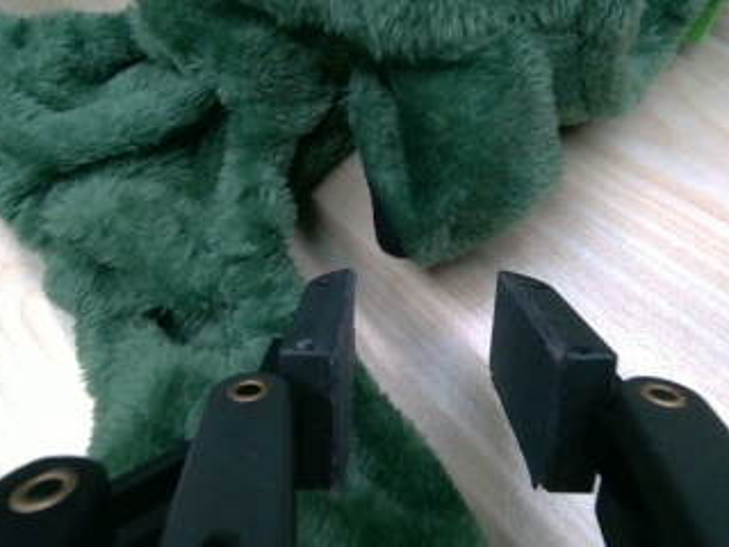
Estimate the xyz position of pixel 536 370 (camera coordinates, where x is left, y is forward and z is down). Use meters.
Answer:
(-0.026, 0.074, 0.015)

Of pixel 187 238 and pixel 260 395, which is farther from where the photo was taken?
pixel 187 238

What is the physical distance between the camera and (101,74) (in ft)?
0.485

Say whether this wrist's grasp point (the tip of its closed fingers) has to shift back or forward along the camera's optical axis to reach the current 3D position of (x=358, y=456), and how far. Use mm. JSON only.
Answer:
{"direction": "back", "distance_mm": 24}

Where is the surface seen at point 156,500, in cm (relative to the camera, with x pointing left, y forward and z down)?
(2.6, 6.3, 2.9)

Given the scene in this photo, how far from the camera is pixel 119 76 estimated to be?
14.3 centimetres

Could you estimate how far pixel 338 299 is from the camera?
0.275 ft

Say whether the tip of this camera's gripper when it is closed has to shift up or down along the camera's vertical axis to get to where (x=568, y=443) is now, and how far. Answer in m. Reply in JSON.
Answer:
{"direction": "down", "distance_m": 0.018}

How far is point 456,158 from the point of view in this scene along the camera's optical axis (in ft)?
0.371

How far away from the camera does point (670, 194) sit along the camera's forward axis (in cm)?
13.4

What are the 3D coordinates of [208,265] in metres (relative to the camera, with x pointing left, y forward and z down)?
(0.034, 0.110, -0.002)

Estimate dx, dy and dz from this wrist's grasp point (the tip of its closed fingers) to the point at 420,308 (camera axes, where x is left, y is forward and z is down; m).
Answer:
(-0.003, 0.015, 0.003)

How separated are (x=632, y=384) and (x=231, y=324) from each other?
76mm

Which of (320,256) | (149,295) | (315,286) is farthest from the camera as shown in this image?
(320,256)

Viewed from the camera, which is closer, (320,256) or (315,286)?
(315,286)

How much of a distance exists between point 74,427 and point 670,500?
12.8 cm

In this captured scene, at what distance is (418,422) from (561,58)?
9.2 cm

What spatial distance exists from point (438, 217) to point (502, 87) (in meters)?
0.032

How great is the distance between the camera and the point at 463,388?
117 mm

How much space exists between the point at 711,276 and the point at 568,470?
83 millimetres

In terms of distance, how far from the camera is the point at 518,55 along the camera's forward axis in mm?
106

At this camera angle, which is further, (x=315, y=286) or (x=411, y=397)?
(x=411, y=397)

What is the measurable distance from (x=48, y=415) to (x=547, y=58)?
148 millimetres

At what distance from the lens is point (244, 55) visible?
128 millimetres

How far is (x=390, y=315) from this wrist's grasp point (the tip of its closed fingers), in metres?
0.017

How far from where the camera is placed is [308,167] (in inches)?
5.79

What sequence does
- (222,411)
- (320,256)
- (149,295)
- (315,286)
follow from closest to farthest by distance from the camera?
(222,411), (315,286), (149,295), (320,256)
